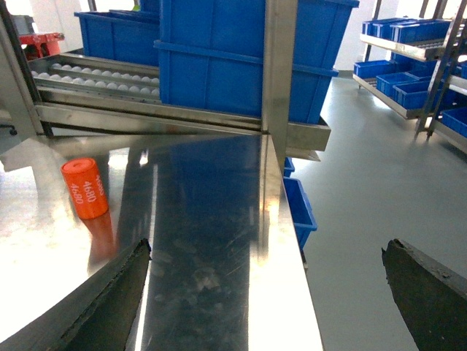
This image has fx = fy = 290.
Quick check: fingertips to the orange rounded bar at pixel (x=80, y=172), along the approach axis, how far?
280 mm along the approach axis.
How far left/right must the TCP travel to sit in line with the orange rounded bar at pixel (x=80, y=172)?
237 mm to the left, more or less.
